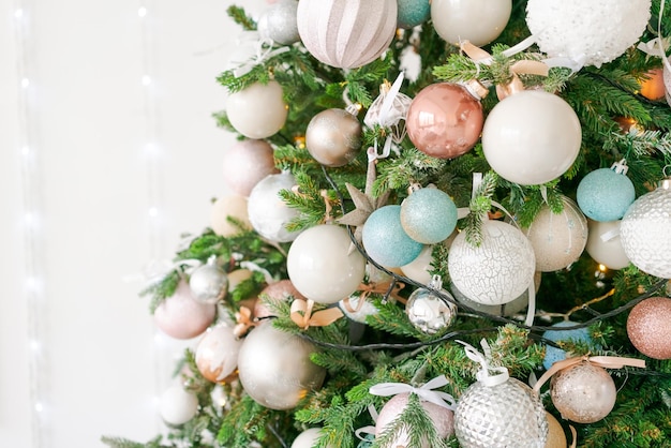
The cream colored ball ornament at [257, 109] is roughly 6.5 centimetres across.
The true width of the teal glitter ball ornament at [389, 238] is 6.3 centimetres.
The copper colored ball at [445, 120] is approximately 7.6 centimetres in width.
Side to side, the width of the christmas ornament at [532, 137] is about 9.4 centimetres.
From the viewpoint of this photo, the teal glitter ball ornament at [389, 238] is 101.0 centimetres away.
